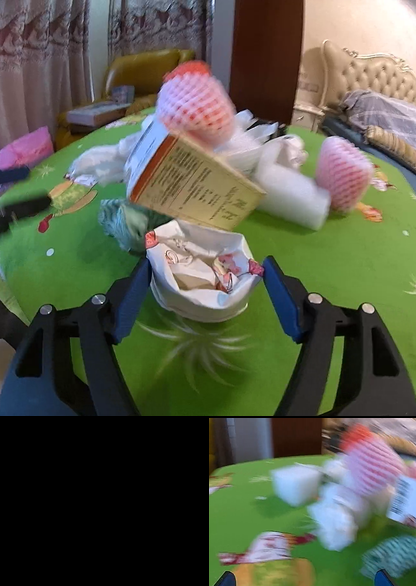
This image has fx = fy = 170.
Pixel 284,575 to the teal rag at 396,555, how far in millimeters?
Around 117 millimetres.

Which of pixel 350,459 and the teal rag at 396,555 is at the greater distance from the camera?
Pixel 350,459.

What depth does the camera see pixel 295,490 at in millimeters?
Around 255 millimetres.

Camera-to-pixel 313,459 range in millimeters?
Around 510 millimetres.

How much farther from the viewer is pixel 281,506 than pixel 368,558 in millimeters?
Around 120 millimetres.

